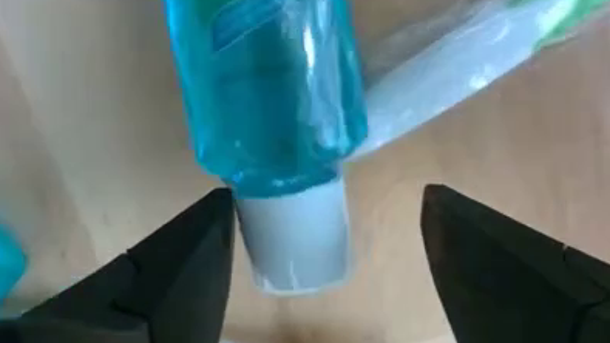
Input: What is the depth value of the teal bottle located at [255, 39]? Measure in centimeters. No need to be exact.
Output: 9 cm
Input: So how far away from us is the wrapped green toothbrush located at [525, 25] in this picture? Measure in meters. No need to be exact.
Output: 0.10 m
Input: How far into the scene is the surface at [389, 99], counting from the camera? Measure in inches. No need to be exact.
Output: 4 in
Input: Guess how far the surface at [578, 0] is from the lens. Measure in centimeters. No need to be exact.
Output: 10 cm
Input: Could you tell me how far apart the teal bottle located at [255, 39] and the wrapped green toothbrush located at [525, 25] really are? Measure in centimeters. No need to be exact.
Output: 6 cm
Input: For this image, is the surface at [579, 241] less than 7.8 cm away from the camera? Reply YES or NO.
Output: NO
